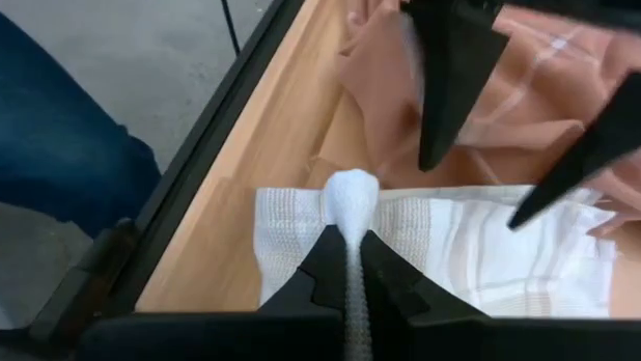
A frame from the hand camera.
**Question:** What's the z-distance of the spot at pixel (47, 143) from the camera?
**Answer:** 324 mm.

**Question:** What's the 3D distance the spot at pixel (47, 143) to the spot at pixel (203, 76)?
**Answer:** 929 mm.

**Question:** Estimate how far from the lens the spot at pixel (222, 296) is.
**Answer:** 166 mm.

